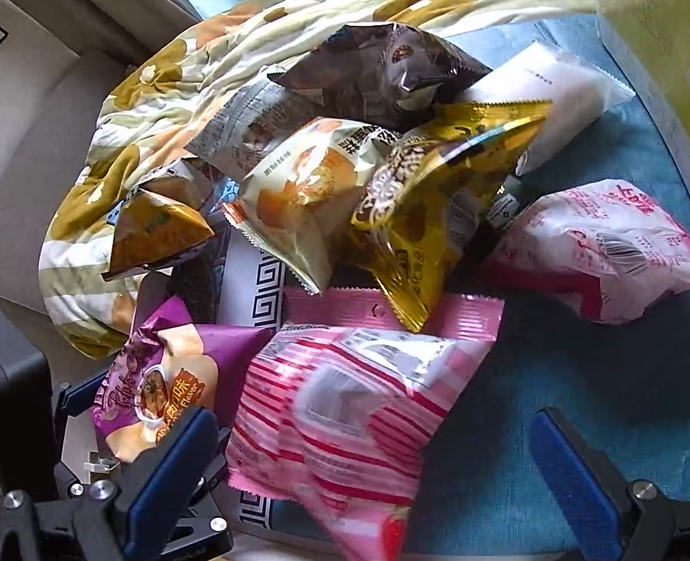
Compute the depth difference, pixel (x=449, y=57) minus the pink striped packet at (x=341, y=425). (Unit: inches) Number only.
2.5

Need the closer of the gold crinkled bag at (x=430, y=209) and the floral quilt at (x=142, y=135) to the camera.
gold crinkled bag

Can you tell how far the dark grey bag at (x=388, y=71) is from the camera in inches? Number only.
7.1

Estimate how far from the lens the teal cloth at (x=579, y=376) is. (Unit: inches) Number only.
5.3

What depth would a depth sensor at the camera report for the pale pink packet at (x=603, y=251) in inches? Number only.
4.1

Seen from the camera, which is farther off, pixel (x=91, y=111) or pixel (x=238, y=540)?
pixel (x=91, y=111)

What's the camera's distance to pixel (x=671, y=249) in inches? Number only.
3.9

